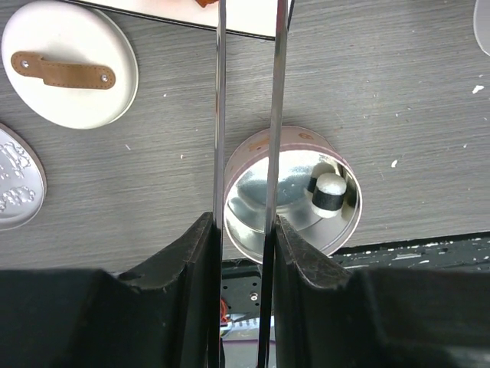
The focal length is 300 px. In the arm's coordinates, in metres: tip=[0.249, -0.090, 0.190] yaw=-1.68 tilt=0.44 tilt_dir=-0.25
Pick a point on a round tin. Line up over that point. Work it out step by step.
Round tin: pixel (23, 178)
Going straight down, the gripper lands at: (231, 126)
Gap right in the image ≈ -0.226 m
Gap up in the image ≈ -0.055 m
Image right, in the arm's axes = (cos(yaw), sin(yaw)) = (cos(-1.68), sin(-1.68)) = (-0.109, -0.994)
Image up, in the arm's axes = (-sin(yaw), cos(yaw)) = (0.994, -0.109)
Move = gap right × image right + gap up × image up = -0.226 × (-0.109, -0.994) + (-0.055) × (0.994, -0.109) = (-0.030, 0.231) m
Goal = tip + move = (0.249, -0.090) + (-0.030, 0.231) = (0.219, 0.141) m
Distance to move = √((-0.030)² + 0.231²) = 0.233 m
Lined up before moving (within 0.02 m)? 0.233 ≥ 0.02, so no
